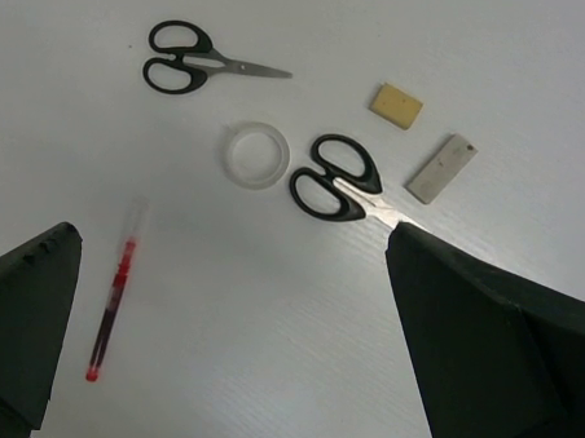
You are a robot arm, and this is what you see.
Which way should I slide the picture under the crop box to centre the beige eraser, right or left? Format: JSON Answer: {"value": "left"}
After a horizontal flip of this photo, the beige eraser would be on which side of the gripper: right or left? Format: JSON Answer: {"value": "left"}
